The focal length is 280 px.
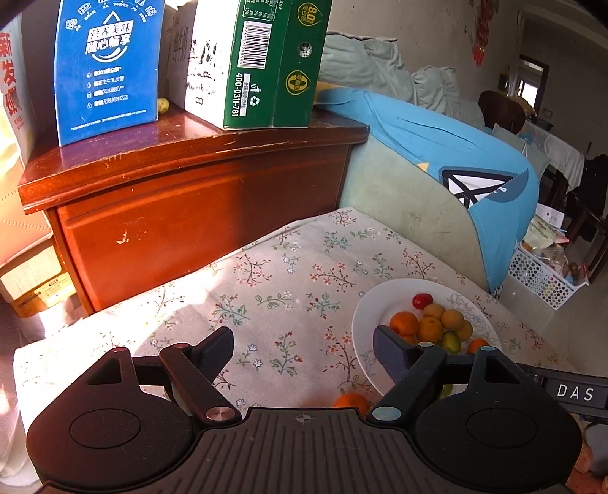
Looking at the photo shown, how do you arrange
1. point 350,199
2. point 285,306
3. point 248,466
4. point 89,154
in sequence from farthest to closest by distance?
1. point 350,199
2. point 285,306
3. point 89,154
4. point 248,466

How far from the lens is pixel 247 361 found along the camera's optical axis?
26.3cm

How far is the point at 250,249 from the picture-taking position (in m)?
0.39

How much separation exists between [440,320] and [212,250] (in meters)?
0.30

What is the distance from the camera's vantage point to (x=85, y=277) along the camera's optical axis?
24.4 centimetres

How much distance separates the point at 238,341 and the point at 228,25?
13.00 inches

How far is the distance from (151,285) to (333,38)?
67.3cm

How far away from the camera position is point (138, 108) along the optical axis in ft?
0.86

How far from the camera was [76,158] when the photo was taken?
0.19 meters

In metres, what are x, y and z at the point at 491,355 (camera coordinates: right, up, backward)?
(0.067, -0.033, -0.082)

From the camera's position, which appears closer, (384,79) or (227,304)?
(227,304)

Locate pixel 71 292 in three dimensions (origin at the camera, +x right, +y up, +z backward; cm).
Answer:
(-39.0, -5.0, -35.3)

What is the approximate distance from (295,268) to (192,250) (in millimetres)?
138

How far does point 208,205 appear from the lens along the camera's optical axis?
0.32 meters

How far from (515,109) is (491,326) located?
1913 mm

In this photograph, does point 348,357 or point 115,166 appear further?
point 348,357

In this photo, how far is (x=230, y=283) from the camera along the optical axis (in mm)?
340

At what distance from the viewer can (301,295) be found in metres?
0.34

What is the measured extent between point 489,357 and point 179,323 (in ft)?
0.94

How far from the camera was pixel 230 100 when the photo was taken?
0.817ft

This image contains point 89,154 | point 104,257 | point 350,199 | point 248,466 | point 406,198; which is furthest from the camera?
point 350,199

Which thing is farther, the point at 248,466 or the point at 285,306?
the point at 285,306

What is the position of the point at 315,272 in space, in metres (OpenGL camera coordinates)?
(0.014, -0.013, -0.378)
